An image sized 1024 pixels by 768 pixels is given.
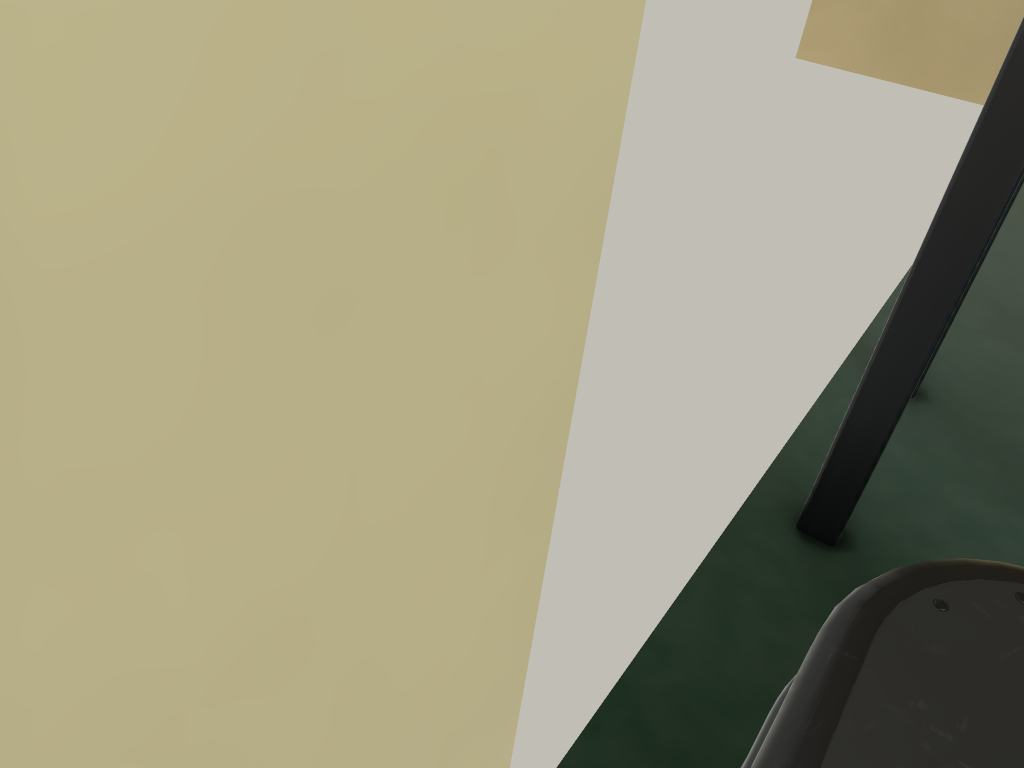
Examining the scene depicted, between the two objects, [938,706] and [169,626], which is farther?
[938,706]

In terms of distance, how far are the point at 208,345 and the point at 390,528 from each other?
56mm

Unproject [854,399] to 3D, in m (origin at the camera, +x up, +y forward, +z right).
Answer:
(-0.014, 0.740, 0.320)

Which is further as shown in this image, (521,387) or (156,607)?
(521,387)

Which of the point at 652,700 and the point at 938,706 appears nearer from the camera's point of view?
the point at 938,706

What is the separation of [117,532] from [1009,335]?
1402 mm

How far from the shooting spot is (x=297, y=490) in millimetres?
103

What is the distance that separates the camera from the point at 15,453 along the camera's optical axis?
6.7 cm

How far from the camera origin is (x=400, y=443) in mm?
119

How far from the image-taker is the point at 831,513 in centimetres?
81.1

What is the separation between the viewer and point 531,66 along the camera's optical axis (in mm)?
105

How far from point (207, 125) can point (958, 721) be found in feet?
1.429

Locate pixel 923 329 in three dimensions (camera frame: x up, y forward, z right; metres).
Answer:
(0.046, 0.673, 0.350)

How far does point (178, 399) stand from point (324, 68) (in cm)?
3.6

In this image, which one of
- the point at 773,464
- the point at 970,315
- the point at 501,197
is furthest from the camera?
the point at 970,315

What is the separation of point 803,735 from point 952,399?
851 millimetres

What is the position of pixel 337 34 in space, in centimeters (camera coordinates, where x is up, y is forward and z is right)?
(3.4, 7.7, -1.7)

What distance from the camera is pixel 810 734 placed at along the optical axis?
36.9 cm

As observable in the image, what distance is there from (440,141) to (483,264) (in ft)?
0.079

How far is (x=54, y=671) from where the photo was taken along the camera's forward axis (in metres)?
0.081

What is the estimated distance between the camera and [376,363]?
105mm

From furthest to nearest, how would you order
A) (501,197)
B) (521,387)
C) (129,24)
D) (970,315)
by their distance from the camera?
(970,315), (521,387), (501,197), (129,24)

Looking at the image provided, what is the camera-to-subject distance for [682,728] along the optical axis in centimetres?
65.6
